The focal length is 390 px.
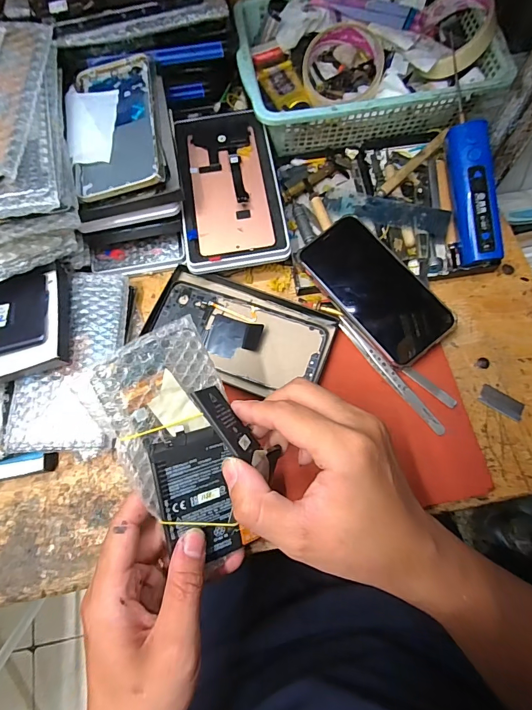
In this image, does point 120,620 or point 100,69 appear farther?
point 100,69

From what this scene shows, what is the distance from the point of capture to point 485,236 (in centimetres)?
36.1

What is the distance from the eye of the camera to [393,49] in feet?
1.363

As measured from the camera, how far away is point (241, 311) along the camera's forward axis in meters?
0.383

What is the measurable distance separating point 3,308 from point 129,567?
10.29 inches

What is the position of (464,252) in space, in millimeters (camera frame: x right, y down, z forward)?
(194, -101, 380)

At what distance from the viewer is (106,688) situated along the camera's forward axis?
8.10 inches

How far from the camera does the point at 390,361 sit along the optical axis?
0.350m

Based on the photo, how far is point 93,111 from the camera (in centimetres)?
36.3

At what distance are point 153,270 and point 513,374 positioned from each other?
36.4 centimetres

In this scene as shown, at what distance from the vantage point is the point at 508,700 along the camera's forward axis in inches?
10.42

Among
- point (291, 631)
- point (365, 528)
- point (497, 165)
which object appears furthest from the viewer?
point (291, 631)

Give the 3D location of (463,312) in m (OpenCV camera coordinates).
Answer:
(0.193, -0.041, 0.381)

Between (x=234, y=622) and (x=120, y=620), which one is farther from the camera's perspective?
(x=234, y=622)

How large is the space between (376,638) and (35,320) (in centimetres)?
44.0

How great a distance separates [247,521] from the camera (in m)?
0.206

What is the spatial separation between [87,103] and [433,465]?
0.455m

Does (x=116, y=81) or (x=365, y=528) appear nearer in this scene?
(x=365, y=528)

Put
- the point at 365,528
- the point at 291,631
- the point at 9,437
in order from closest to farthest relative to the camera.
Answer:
the point at 365,528, the point at 9,437, the point at 291,631

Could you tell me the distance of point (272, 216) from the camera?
1.239 ft

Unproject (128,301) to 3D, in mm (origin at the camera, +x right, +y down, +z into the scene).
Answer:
(-135, -53, 381)

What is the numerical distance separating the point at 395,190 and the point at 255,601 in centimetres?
48.0

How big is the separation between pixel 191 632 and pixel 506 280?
0.403 metres
